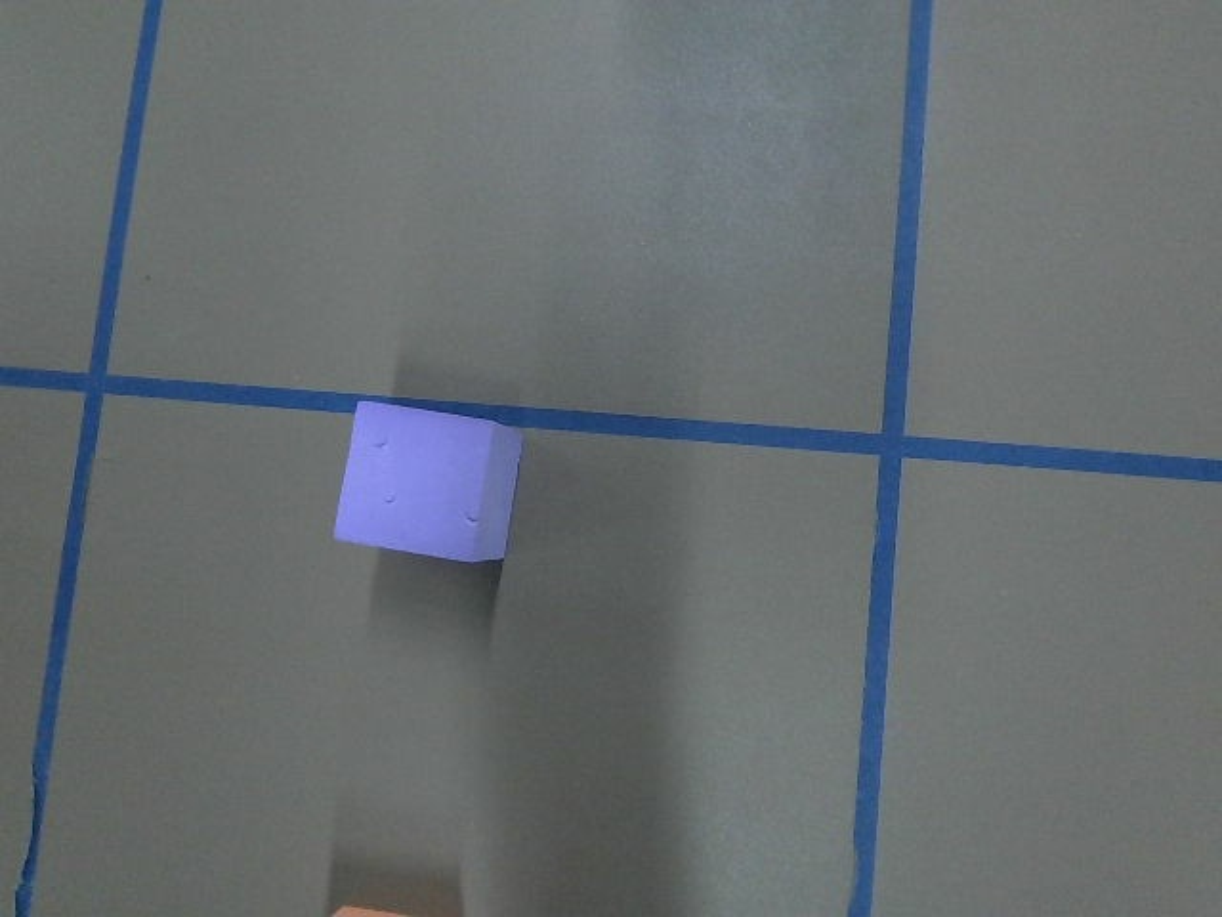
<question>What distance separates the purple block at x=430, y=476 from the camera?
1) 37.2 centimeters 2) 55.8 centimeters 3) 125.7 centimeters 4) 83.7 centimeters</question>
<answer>1)</answer>
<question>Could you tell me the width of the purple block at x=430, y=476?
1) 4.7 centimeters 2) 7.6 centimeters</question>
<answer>2)</answer>
